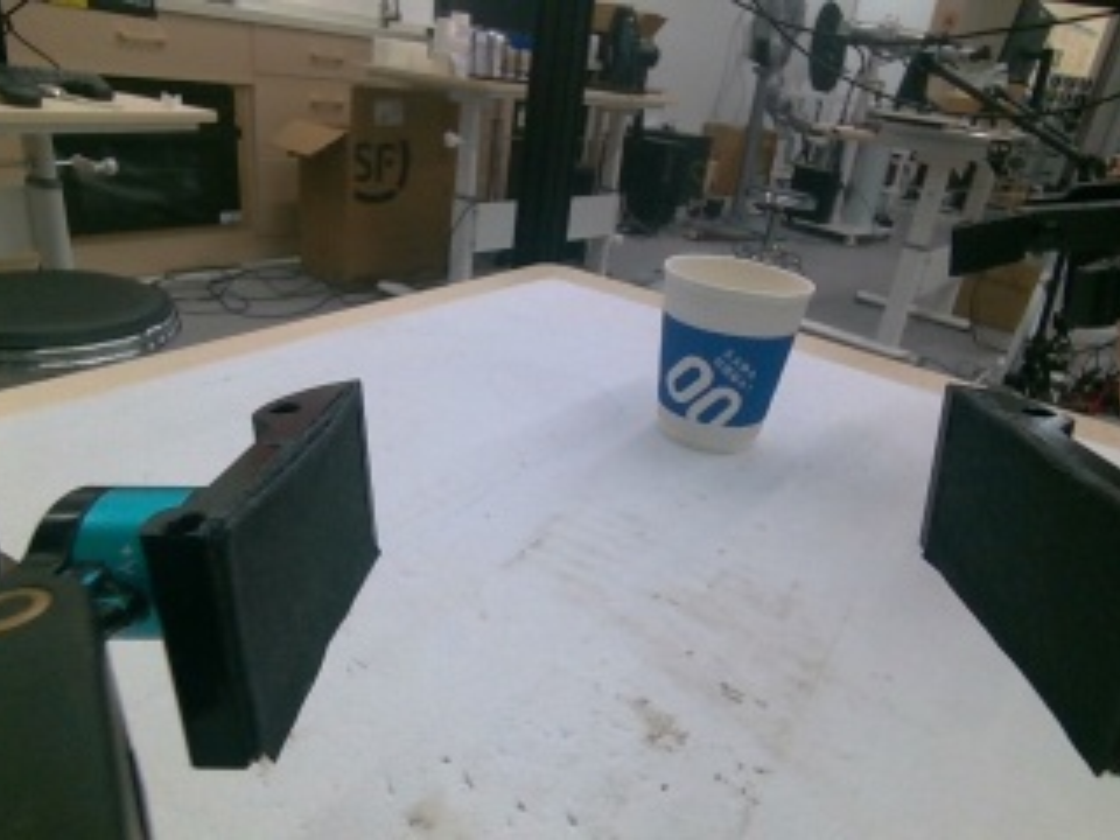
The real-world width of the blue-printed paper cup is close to 6.3 cm.
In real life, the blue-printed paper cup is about 10.8 cm long.
